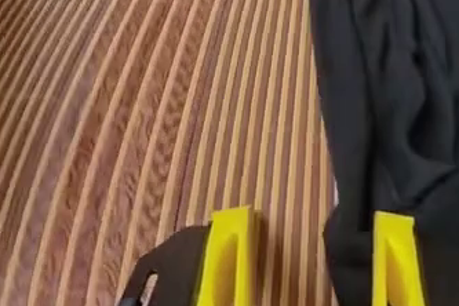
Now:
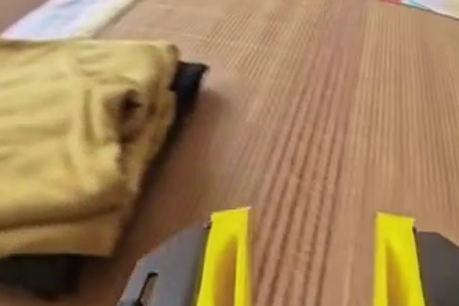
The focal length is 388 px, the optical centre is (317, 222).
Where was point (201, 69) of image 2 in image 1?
out of view
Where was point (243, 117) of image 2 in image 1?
out of view
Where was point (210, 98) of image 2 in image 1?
out of view
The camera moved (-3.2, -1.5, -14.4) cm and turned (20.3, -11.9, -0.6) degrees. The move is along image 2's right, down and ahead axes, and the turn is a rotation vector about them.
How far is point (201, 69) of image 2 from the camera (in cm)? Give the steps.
Match in image 1: out of view, so can't triangulate
Depth by eye ~ 45.9 cm
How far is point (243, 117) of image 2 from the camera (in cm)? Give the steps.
Match in image 1: out of view, so can't triangulate
Depth by eye ~ 48.2 cm
